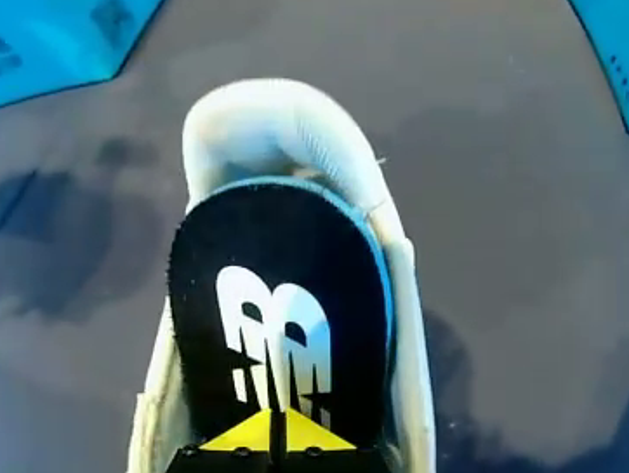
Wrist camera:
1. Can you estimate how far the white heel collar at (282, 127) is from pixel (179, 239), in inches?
1.4 inches
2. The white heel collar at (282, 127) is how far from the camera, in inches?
Somewhere near 3.1 inches.
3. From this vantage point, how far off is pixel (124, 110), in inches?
Roughly 9.3 inches from the viewpoint.
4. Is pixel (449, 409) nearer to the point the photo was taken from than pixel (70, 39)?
yes
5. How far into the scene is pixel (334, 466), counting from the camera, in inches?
2.7 inches, roughly.
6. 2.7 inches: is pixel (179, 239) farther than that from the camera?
yes
